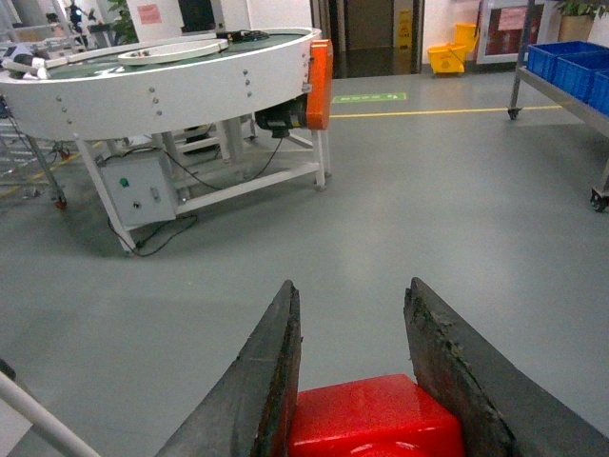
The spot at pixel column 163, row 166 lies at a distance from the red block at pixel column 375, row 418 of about one hundred eighty-eight centimetres.
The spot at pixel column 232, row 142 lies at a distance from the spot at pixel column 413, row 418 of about two hundred forty-six centimetres.
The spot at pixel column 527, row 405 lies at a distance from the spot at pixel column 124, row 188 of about one hundred ninety-four centimetres.
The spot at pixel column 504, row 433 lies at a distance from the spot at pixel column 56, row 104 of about one hundred ninety-two centimetres.
